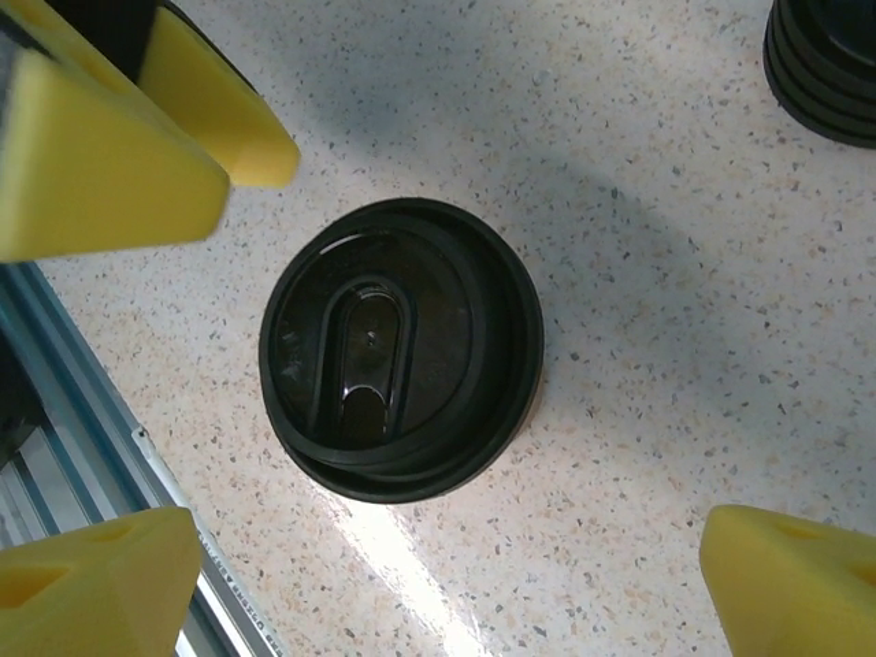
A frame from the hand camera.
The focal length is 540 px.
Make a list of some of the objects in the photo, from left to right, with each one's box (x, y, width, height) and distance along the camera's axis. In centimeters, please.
black plastic lid stack: [260, 198, 283, 304]; 13.9 cm
black plastic lid stack: [764, 0, 112, 148]; 16.9 cm

